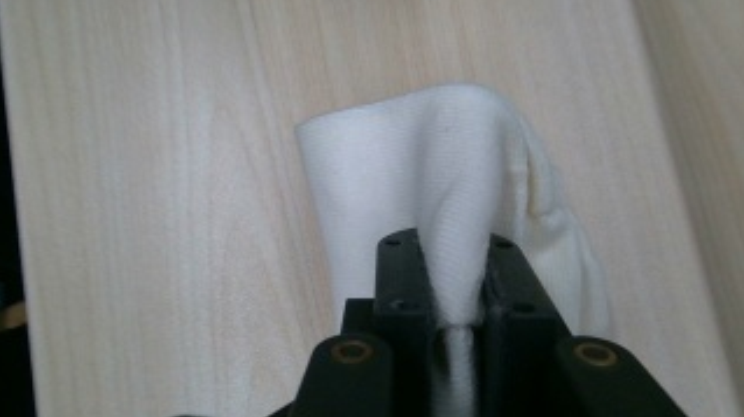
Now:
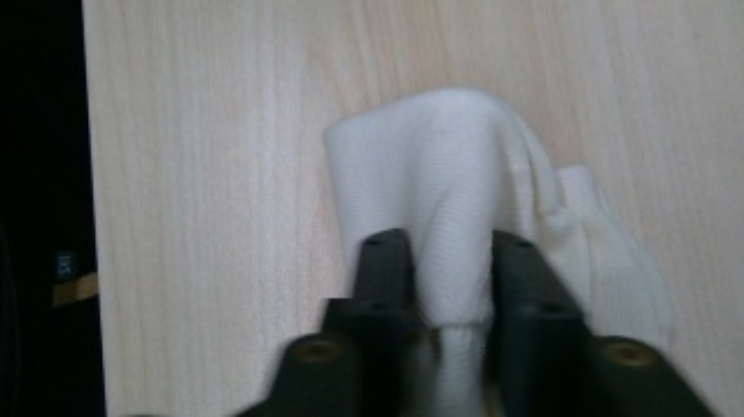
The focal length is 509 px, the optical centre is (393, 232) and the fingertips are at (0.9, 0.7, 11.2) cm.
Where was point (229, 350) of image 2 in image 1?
[153, 368]
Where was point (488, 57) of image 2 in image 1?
[366, 81]
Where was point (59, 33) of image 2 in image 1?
out of view
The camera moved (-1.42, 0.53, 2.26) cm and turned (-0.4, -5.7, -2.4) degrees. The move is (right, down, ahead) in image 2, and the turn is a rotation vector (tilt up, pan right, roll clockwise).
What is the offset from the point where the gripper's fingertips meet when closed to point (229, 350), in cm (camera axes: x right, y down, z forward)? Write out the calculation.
In image 1: (153, 368)
Lens distortion: small
Without the rotation = (153, 368) rotated by (0.4, 5.7, 2.4) degrees = (208, 350)
Parallax in x = 208 - 229 = -21 px
Pixels from centre = 208 - 393 = -185 px
Depth = (focal length * move right - pixels from centre * move ahead) / parallax = (509 * (-1.42) - (-185) * 2.26) / (-21) = (-722.78 - (-418.1)) / (-21) = -304.68 / (-21) = 14.5 cm
Right of the camera = (x - centre x) * depth / focal length = (229 - 393) * 14.5 / 509 = -4.7 cm
Down from the camera = (y - centre y) * depth / focal length = (350 - 232) * 14.5 / 509 = 3.4 cm
Offset = (right, down, depth) - fingertips = (-4.7, 3.4, 14.5) - (0.9, 0.7, 11.2) = (-5.6, 2.7, 3.3) cm
Between the fingers? no
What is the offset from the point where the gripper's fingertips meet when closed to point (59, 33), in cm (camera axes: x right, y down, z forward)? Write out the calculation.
In image 1: out of view, so can't triangulate
Depth by eye ≈ 26.6 cm
Right of the camera ≈ -17.7 cm
Down from the camera ≈ -10.5 cm
Offset = (right, down, depth) - fingertips = (-17.7, -10.5, 26.6) - (0.9, 0.7, 11.2) = (-18.6, -11.2, 15.4) cm
Between the fingers? no
